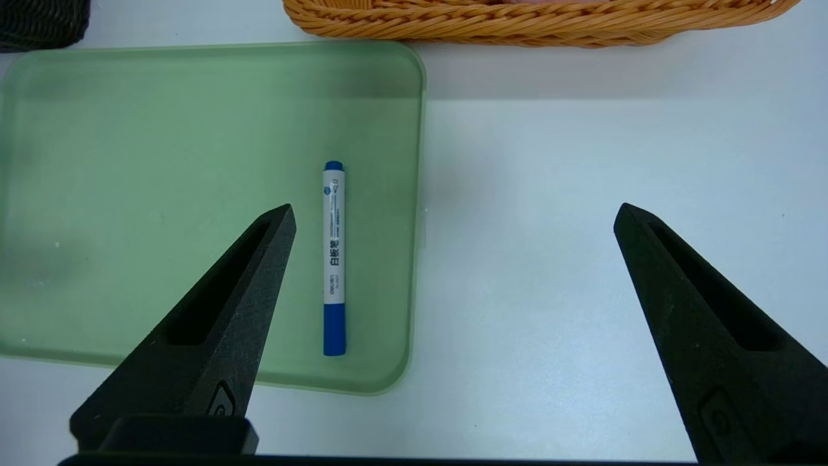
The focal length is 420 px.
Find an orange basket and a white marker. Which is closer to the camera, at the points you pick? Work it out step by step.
Orange basket: pixel (590, 24), depth ≈ 22.7 cm
White marker: pixel (334, 172), depth ≈ 31.5 cm
Compare the depths: 22.7 < 31.5
Closer to the camera: orange basket
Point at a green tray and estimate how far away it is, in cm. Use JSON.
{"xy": [165, 140], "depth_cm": 35.7}
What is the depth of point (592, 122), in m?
0.309
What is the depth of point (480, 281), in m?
0.311
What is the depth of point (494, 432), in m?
0.301
